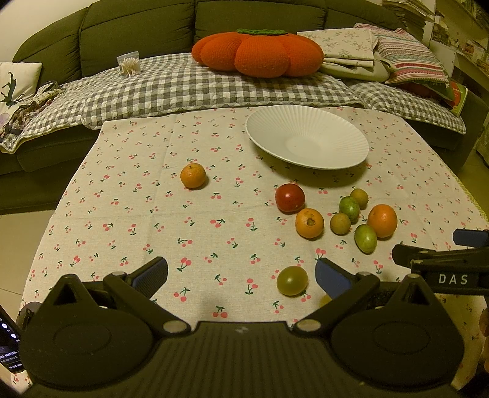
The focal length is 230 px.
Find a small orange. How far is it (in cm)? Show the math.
Position in the image: (193, 175)
Endpoints: (186, 165), (200, 187)
Span in the image = sqrt((200 - 186)^2 + (187 - 165)^2) = 26 px
Actual span: about 3.7 cm
Distance = focal length * actual span / span in the image = 230 * 3.7 / 26 = 32.7 cm
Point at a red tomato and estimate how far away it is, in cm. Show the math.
Position in the image: (289, 197)
Endpoints: (285, 183), (294, 213)
Span in the image = sqrt((294 - 285)^2 + (213 - 183)^2) = 31 px
Actual span: about 3.8 cm
Distance = focal length * actual span / span in the image = 230 * 3.8 / 31 = 28.2 cm
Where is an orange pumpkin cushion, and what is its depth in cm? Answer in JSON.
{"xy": [260, 54], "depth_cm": 43.0}
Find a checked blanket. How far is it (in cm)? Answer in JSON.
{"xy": [171, 89], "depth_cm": 46.5}
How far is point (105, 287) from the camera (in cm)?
8.2
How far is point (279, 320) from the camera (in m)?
0.195
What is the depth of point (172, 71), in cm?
51.1
